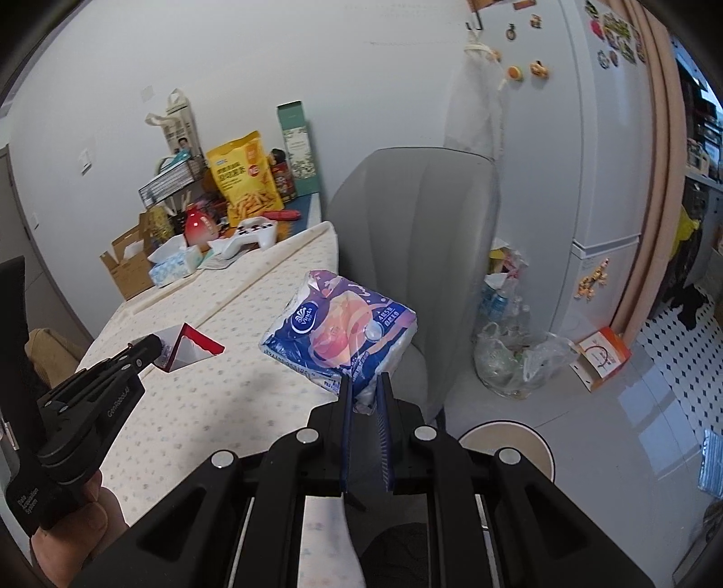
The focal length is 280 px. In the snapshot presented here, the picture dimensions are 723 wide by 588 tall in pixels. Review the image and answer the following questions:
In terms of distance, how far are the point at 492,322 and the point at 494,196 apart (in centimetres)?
65.1

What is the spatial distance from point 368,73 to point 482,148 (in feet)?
1.724

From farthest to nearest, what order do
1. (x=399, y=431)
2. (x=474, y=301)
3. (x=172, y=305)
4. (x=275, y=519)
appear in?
(x=172, y=305), (x=474, y=301), (x=399, y=431), (x=275, y=519)

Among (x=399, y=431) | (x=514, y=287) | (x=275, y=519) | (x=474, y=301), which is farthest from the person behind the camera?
(x=514, y=287)

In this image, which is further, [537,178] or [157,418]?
[537,178]

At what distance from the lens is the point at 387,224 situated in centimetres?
63.1

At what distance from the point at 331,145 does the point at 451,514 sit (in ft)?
3.537

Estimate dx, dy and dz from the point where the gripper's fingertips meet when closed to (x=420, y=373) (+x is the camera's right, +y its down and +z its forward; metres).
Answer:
(0.136, 0.111, 0.503)

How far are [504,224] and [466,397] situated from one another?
749mm

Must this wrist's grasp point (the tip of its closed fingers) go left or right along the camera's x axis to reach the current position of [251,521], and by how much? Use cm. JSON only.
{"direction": "left", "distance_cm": 2.4}

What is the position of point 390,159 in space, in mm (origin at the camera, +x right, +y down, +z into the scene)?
(68, -360, 591)

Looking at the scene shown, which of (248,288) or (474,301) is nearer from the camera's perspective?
(474,301)

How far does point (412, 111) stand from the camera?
838 mm

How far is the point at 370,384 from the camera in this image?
0.121 metres

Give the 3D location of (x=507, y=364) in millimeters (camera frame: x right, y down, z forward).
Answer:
(530, 196, 897)

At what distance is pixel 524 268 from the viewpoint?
0.994m

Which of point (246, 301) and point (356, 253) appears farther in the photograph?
point (356, 253)

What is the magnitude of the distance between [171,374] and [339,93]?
998mm

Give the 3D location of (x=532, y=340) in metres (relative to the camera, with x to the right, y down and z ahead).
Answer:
(0.689, 0.120, 0.963)

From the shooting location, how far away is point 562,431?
771mm

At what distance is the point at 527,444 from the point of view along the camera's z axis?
48.3cm

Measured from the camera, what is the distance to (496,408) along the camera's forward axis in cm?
92.9

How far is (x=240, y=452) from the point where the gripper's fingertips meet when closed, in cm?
20.7

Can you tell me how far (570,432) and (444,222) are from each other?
93.4 cm

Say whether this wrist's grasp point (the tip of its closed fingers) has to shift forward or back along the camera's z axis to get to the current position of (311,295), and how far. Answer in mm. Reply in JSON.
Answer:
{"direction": "forward", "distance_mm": 19}

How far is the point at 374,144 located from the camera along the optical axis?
90.8 centimetres

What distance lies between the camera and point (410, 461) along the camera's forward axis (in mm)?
68
